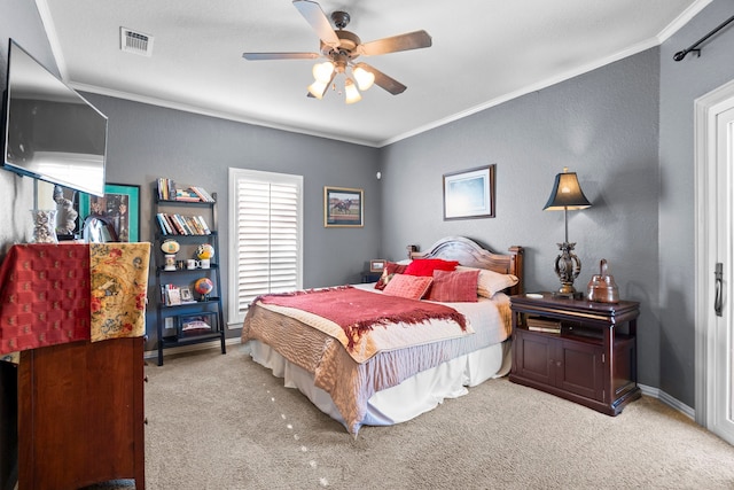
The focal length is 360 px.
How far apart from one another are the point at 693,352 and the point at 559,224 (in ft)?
4.64

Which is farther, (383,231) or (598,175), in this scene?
(383,231)

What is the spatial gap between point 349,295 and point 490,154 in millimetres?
2264

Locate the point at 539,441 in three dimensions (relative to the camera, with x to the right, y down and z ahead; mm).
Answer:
(1081, 1229, 2283)

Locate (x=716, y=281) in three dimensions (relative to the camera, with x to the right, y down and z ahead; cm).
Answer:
(223, 23, 232)

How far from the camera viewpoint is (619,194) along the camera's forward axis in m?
3.06

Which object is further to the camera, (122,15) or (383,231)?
(383,231)

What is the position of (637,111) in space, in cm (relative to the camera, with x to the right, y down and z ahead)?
(219, -108, 296)

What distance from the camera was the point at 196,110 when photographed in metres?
4.28

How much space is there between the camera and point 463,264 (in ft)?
14.2

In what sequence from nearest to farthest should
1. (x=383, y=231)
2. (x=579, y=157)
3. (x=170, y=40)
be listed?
(x=170, y=40), (x=579, y=157), (x=383, y=231)

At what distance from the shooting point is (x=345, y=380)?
237 cm

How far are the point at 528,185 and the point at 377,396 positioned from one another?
264 cm

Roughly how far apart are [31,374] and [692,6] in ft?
14.1

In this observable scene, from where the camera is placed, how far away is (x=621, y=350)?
277cm

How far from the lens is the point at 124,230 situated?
12.4 feet

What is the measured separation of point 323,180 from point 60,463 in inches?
164

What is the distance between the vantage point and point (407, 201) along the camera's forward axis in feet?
17.5

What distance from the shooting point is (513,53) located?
304 cm

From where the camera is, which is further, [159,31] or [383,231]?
[383,231]

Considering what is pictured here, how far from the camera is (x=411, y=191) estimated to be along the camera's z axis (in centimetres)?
528

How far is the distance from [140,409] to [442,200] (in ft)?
12.8

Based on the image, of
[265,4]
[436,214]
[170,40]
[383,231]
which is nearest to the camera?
[265,4]
